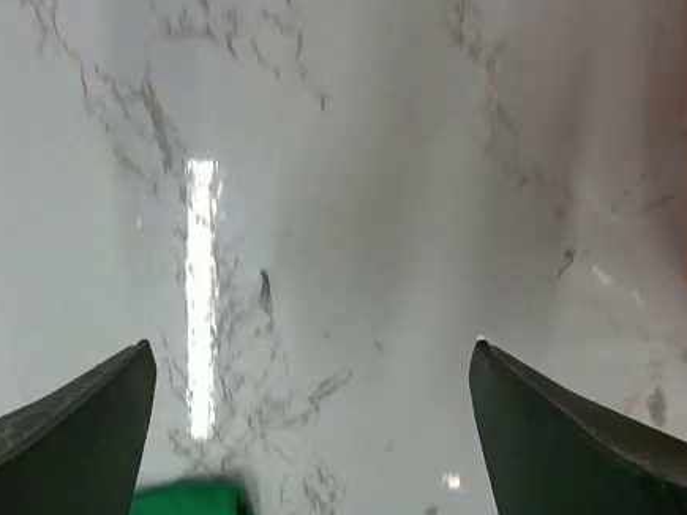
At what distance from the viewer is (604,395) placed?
0.193 meters

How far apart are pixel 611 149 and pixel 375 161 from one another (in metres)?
0.066

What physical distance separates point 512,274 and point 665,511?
0.403 ft

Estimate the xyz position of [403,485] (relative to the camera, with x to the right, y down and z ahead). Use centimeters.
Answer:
(2.0, 7.8, 21.0)

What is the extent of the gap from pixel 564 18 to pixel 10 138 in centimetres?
17.2

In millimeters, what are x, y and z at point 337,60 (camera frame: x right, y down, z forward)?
(-2, -57, 180)

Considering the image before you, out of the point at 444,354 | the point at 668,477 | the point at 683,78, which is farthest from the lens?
the point at 444,354

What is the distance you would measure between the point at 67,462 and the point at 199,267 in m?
0.108

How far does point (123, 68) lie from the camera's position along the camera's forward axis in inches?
7.38

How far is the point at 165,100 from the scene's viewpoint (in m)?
0.188

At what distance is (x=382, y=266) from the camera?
0.630ft

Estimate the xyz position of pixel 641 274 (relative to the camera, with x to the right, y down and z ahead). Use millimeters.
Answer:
(87, 5, 183)

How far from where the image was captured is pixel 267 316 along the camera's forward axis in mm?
201

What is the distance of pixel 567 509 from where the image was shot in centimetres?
9.4

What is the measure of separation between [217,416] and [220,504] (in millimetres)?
32

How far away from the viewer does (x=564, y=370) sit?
193mm

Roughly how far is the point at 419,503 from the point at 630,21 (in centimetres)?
16.1

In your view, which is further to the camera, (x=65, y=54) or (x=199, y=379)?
(x=199, y=379)

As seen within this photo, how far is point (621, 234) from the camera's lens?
0.181 m

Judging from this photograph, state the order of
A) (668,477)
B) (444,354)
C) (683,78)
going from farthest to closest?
(444,354) > (683,78) > (668,477)

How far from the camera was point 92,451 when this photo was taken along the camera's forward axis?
10.7 cm

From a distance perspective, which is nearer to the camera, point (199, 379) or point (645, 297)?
point (645, 297)
